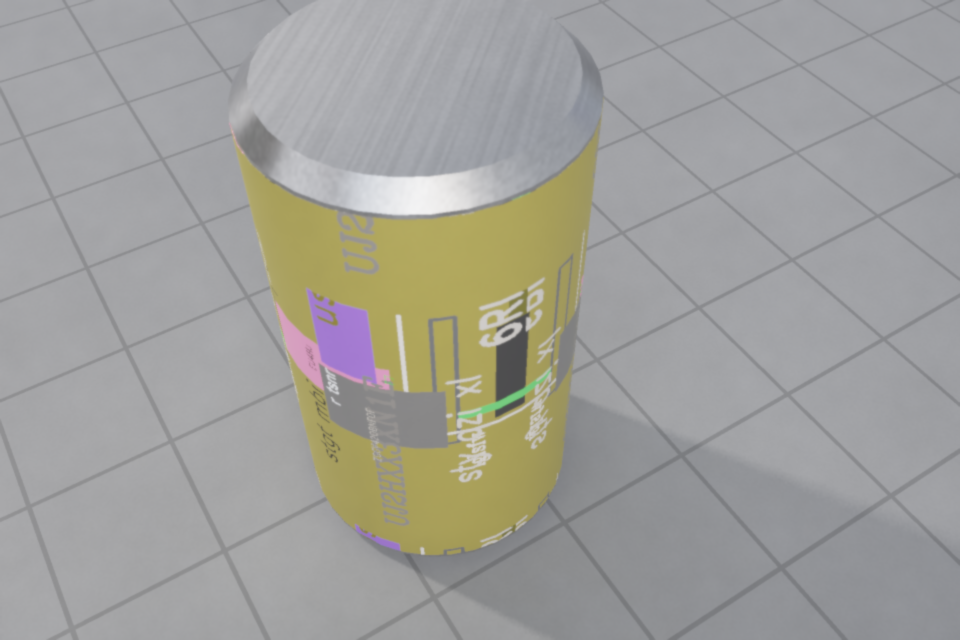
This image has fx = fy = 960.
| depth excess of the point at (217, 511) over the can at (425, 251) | 9.3 centimetres. |
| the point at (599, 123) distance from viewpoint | 16.5 centimetres. |
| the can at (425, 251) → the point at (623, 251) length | 16.4 centimetres. |
